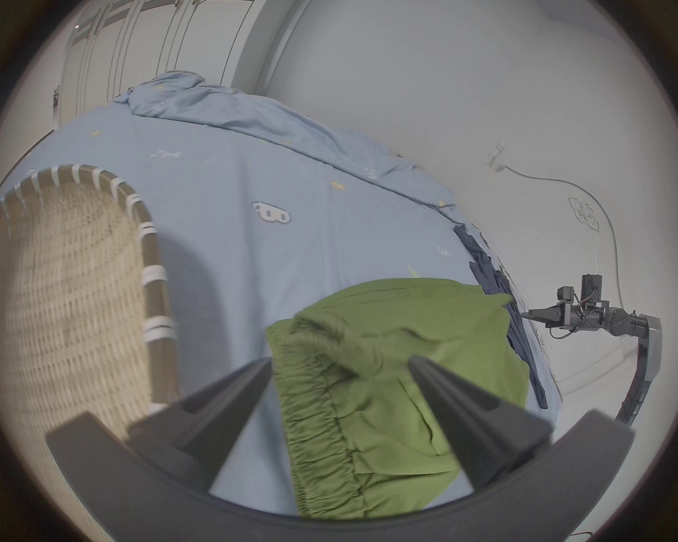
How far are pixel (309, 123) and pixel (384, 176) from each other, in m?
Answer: Approximately 0.265 meters.
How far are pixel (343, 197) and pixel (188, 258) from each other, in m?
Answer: Approximately 0.281 meters.
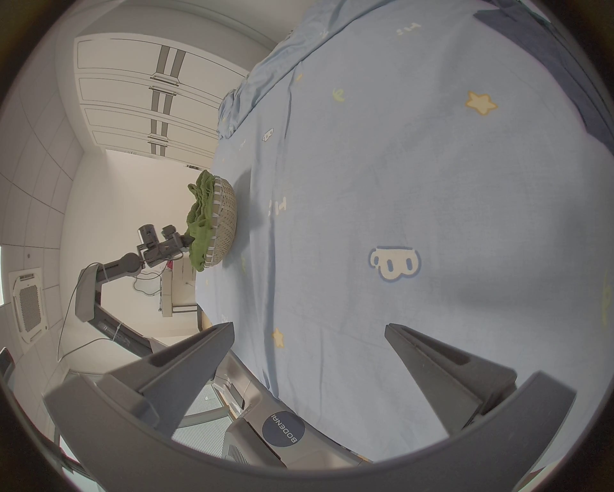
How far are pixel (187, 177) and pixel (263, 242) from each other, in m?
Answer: Approximately 2.979 meters.
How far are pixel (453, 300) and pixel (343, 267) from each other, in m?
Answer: Approximately 0.122 meters.
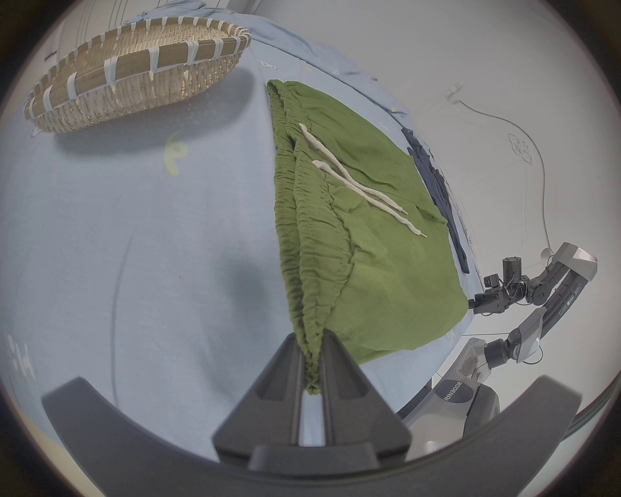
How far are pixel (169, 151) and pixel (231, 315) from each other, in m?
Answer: Approximately 0.144 meters.
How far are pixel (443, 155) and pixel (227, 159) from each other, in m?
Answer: Approximately 1.344 meters.
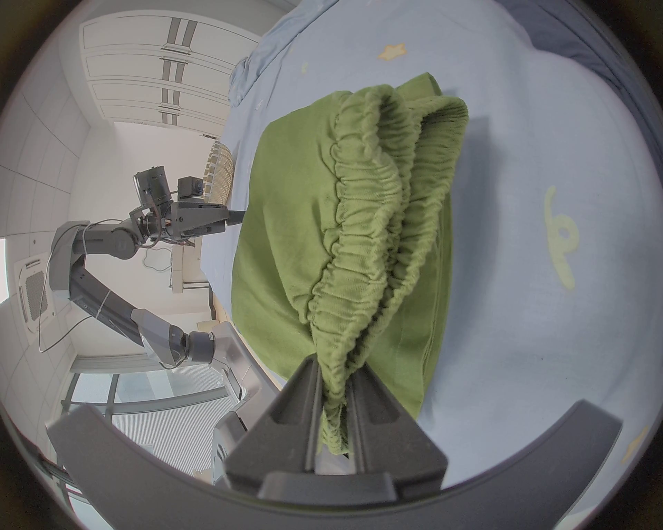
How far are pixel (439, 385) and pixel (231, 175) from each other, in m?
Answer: Approximately 0.613 meters.
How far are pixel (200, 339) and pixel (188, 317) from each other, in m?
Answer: Approximately 3.295 meters.
